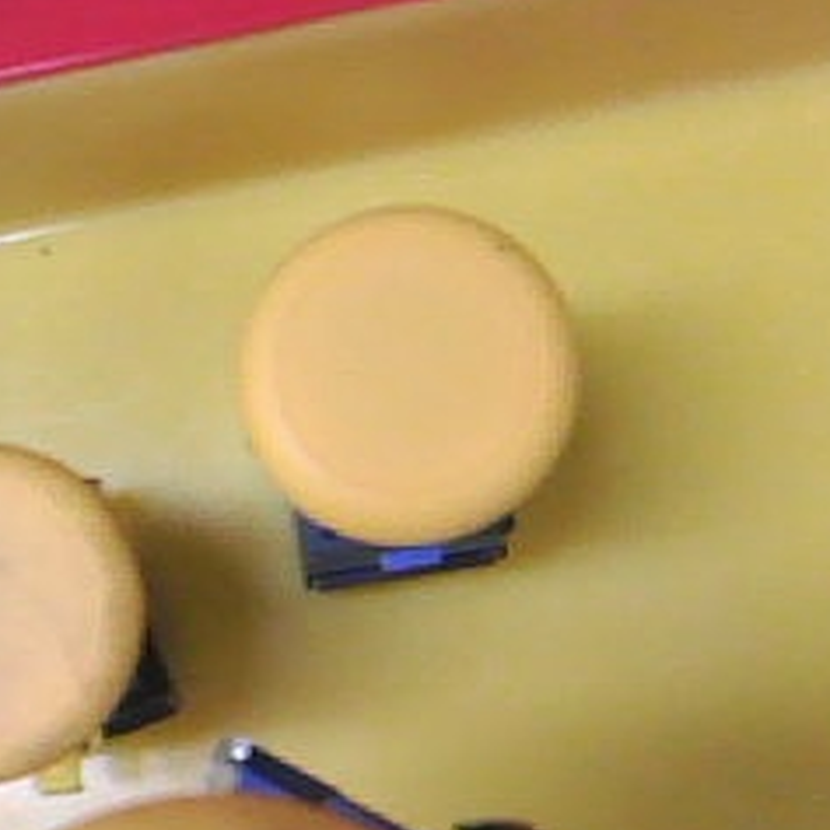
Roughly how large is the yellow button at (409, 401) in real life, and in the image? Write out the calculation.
Physical size ≈ 3.8 cm
Endpoints: (409, 208), (409, 544)
Size in the image = 544 - 208 = 336 px
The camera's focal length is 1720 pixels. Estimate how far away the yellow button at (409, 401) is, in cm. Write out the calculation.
Depth = focal length * physical size / size in the image = 1720 * 3.8 / 336 = 19.5 cm
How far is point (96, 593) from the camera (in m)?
0.191
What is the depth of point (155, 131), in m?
0.262
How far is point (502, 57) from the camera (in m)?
0.259
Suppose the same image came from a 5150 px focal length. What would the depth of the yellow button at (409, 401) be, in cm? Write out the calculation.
Depth = focal length * physical size / size in the image = 5150 * 3.8 / 336 = 58.2 cm
